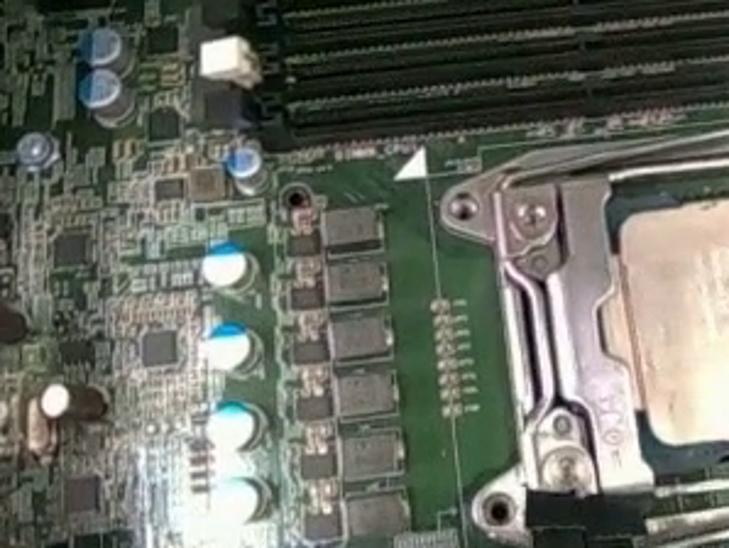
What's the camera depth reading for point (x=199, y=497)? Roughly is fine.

7 inches.

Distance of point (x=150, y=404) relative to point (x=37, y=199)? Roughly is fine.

2 inches.

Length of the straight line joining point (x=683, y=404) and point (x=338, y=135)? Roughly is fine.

3 inches.

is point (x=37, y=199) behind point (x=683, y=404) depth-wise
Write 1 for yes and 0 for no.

1

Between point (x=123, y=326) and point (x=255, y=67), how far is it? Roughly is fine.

2 inches.

